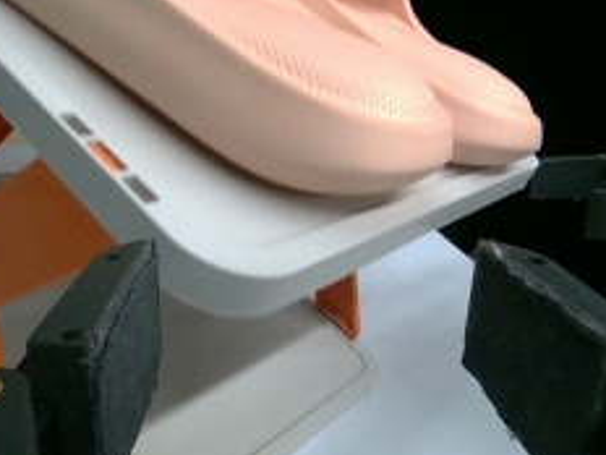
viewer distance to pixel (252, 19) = 6 inches
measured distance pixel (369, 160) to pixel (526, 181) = 6 inches
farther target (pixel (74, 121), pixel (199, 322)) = Pixel (199, 322)
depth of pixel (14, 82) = 6 inches
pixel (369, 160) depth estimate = 6 inches
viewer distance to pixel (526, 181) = 11 inches
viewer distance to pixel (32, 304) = 11 inches
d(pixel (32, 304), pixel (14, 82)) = 7 inches
